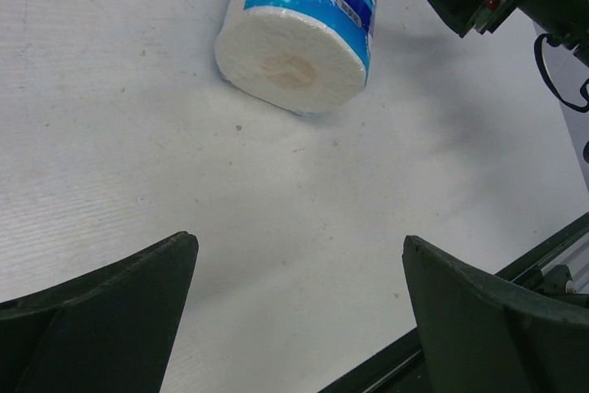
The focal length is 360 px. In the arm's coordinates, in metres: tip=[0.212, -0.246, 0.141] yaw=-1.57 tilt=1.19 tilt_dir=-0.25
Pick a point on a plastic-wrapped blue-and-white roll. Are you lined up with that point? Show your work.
Plastic-wrapped blue-and-white roll: at (293, 44)
Where the gripper would land, going straight down: (210, 259)
Offset right in the image ~ 0.019 m
Offset up in the image ~ 0.131 m
Image right, in the arm's axes = (cos(yaw), sin(yaw)) = (cos(-1.57), sin(-1.57)) = (0.001, -1.000)
Image up, in the arm's axes = (-sin(yaw), cos(yaw)) = (1.000, 0.001)
Move = offset right * image right + offset up * image up = 0.019 * (0.001, -1.000) + 0.131 * (1.000, 0.001) = (0.131, -0.019) m
Goal = tip + move = (0.212, -0.246) + (0.131, -0.019) = (0.343, -0.265) m
Length of the move = sqrt(0.131**2 + (-0.019)**2) = 0.132 m
Lined up (within 0.02 m)? 0.132 >= 0.02, so no
